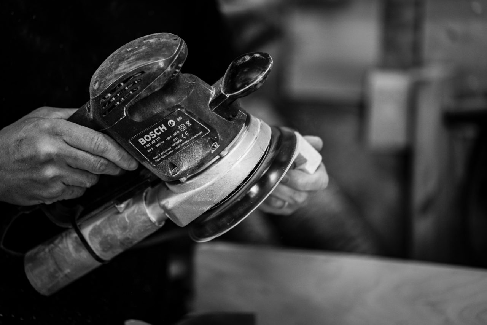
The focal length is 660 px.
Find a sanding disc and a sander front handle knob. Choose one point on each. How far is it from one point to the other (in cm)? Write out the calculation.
Sanding disc: pixel (249, 189), depth ≈ 68.4 cm
Sander front handle knob: pixel (241, 78), depth ≈ 65.1 cm
Offset across the image ≈ 11.1 cm
Depth offset = 68.4 − 65.1 = 3.3 cm
Total distance = √(offset across the image² + depth offset²) = √(11.1² + 3.3²) = 11.6 cm
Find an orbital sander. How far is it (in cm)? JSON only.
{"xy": [170, 155], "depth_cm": 66.9}
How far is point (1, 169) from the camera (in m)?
0.688
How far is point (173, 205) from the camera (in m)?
0.700
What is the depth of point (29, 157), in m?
0.668
